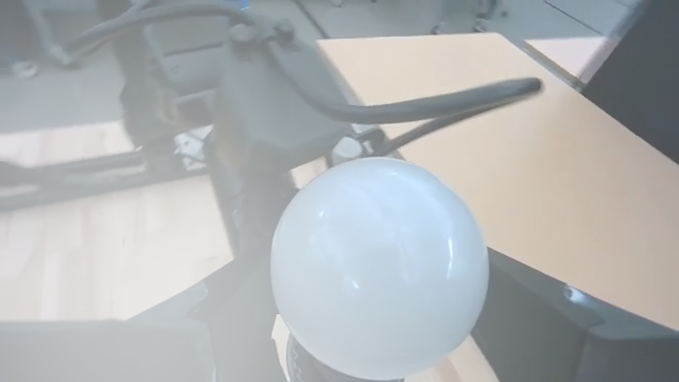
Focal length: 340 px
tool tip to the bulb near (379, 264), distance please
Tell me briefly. Roughly 2.9 centimetres.
